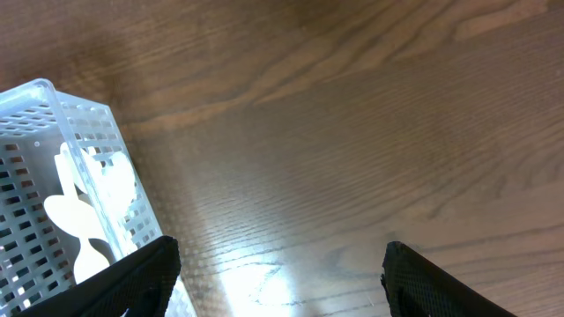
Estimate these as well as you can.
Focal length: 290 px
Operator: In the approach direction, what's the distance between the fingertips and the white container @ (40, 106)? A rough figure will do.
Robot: About 17 centimeters.
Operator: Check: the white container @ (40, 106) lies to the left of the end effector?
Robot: yep
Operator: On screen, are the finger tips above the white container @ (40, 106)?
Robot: Nope.
